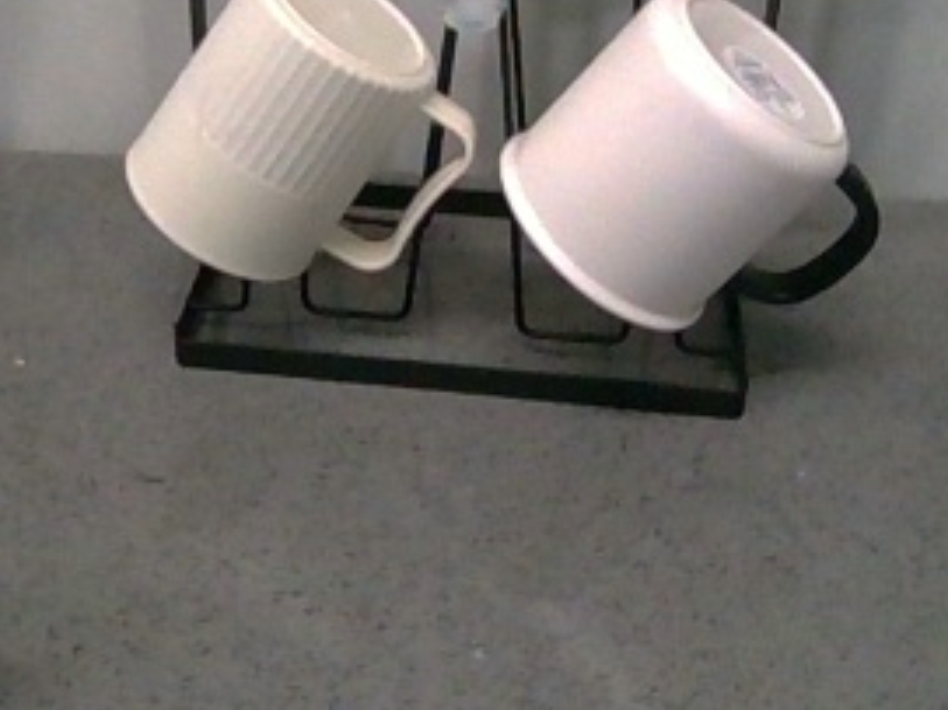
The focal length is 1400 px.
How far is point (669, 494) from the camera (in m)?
0.499
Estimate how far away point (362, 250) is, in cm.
53.2
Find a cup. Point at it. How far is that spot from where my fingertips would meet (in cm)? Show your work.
Where the fingertips would meet: at (468, 494), depth ≈ 10.0 cm
Cup: at (306, 78), depth ≈ 47.0 cm
Forward = object depth - fingertip depth = 47.0 - 10.0 = 37.0 cm
Right of the fingertips ≈ -2.6 cm
Down from the fingertips ≈ -5.7 cm
Total distance = sqrt(forward^2 + right^2 + down^2) = sqrt(37.0^2 + (-2.6)^2 + (-5.7)^2) = 37.5 cm
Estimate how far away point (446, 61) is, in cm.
51.9
